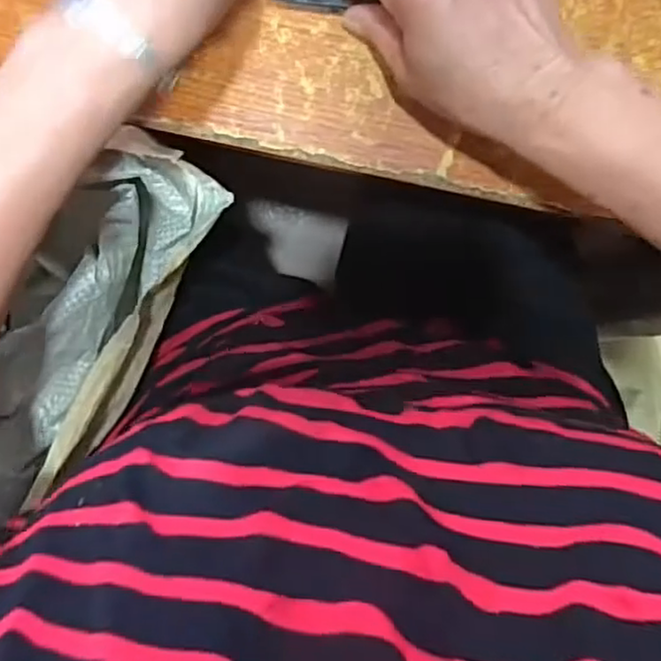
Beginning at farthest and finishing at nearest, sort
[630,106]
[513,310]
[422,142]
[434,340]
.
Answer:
1. [513,310]
2. [434,340]
3. [422,142]
4. [630,106]

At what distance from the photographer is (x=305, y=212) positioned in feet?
3.128

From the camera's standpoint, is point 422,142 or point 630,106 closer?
point 630,106

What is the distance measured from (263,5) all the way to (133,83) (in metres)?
0.138

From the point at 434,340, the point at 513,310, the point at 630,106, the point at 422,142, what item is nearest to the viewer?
the point at 630,106

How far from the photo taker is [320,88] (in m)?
0.367

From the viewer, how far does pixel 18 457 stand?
15.54 inches

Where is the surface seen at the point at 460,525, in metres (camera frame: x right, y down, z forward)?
(0.039, 0.058, 0.238)

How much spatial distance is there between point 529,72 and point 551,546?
0.187m

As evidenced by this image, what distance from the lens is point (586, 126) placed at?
0.958ft

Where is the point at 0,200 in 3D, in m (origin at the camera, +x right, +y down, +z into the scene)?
(-0.128, -0.050, 0.241)

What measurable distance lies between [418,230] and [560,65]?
203 millimetres

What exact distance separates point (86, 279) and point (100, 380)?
0.057 meters

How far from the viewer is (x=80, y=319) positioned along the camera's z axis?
0.373m

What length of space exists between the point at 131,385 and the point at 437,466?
0.785ft

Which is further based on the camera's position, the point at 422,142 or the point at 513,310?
the point at 513,310

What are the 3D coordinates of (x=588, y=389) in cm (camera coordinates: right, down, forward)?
(16.4, 3.2, 48.5)

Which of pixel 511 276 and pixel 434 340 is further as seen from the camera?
pixel 511 276

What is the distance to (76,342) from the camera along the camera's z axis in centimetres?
38.1

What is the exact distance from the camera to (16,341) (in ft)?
1.234

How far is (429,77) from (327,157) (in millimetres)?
90

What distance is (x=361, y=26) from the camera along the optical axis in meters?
0.341

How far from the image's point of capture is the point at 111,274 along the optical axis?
1.266ft
